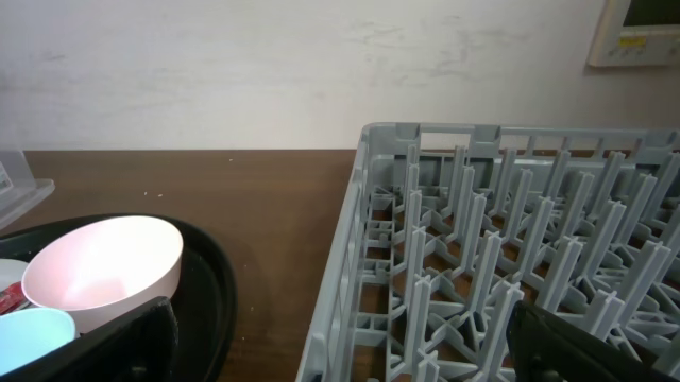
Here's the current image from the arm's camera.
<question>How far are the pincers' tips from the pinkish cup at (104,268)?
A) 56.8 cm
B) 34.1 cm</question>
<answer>B) 34.1 cm</answer>
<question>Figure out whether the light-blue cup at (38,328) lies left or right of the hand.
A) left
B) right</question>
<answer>A) left</answer>
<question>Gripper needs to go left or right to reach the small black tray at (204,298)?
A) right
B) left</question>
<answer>B) left</answer>
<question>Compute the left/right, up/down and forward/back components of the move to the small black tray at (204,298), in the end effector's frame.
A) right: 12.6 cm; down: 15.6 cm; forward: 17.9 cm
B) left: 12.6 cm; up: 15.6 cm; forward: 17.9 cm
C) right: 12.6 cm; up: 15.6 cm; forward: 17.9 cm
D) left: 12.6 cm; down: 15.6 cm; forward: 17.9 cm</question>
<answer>D) left: 12.6 cm; down: 15.6 cm; forward: 17.9 cm</answer>
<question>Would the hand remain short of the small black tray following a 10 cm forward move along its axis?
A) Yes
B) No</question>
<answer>A) Yes</answer>
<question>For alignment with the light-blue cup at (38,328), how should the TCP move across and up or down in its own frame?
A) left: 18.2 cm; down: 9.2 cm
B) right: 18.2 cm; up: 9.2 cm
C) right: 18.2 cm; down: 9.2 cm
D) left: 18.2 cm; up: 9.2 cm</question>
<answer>A) left: 18.2 cm; down: 9.2 cm</answer>
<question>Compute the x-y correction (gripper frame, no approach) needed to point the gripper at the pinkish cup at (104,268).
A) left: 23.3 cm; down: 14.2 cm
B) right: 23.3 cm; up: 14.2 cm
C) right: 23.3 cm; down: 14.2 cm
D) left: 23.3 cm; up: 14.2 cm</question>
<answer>A) left: 23.3 cm; down: 14.2 cm</answer>
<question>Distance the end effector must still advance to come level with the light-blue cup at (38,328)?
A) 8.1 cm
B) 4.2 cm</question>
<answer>A) 8.1 cm</answer>
